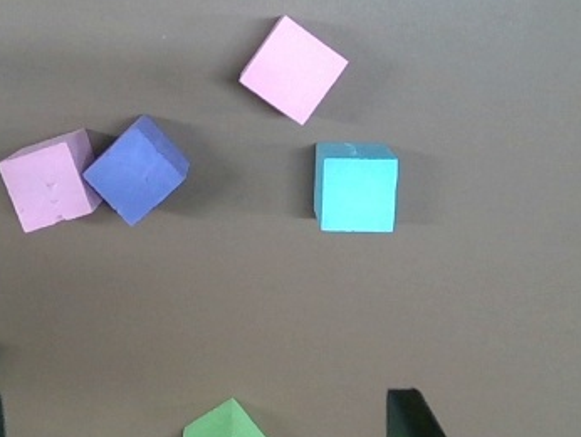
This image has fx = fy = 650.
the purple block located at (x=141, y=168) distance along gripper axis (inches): 14
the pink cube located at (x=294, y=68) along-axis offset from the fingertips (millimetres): 335
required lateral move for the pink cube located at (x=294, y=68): right
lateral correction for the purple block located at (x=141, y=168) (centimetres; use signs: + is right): -6
